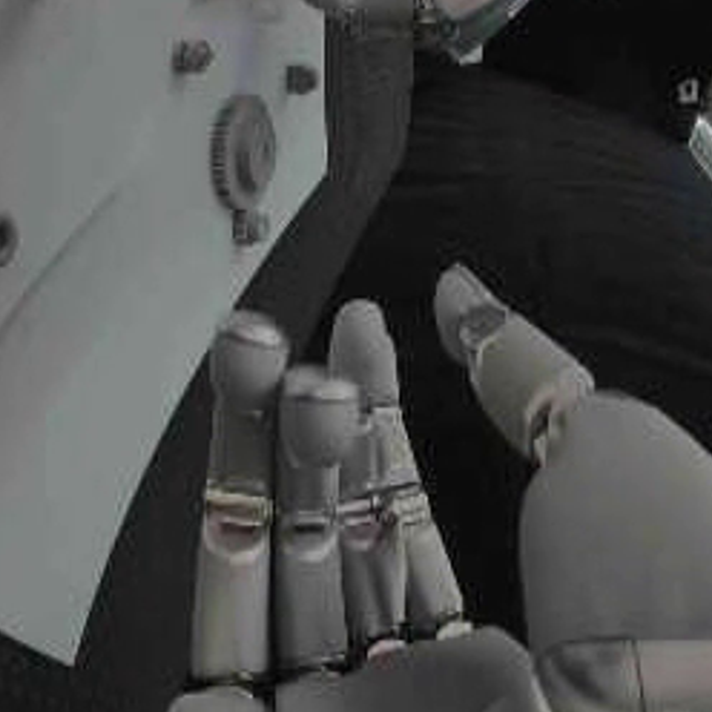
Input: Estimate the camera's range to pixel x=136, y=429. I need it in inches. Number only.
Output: 7.3
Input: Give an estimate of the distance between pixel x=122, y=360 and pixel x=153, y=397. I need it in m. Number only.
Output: 0.027
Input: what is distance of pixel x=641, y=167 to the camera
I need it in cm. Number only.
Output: 96.6
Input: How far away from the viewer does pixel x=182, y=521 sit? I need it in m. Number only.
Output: 0.232
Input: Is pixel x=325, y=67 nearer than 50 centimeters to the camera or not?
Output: yes
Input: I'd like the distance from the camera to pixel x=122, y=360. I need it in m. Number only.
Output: 0.175
